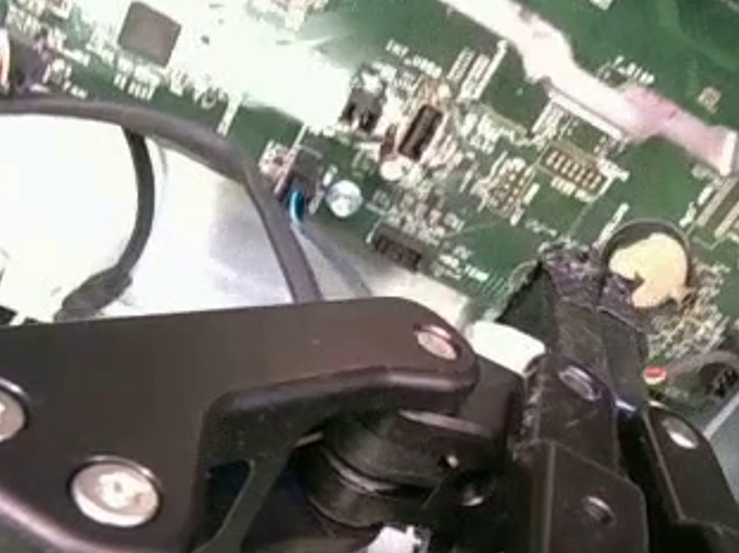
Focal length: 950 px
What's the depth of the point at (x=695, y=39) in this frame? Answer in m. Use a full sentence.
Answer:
The point at (x=695, y=39) is at a depth of 0.202 m.
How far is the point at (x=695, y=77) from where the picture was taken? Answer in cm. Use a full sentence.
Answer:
The z-distance from the camera to the point at (x=695, y=77) is 20.5 cm.
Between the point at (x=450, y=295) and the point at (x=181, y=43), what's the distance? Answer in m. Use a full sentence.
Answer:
The vector from the point at (x=450, y=295) to the point at (x=181, y=43) has a length of 0.089 m.
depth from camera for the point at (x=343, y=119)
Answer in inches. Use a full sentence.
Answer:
The point at (x=343, y=119) has a depth from the camera of 8.5 in.
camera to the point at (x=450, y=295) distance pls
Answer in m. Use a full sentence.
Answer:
The camera is separated from the point at (x=450, y=295) by 0.251 m.
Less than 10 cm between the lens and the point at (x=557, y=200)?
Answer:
No
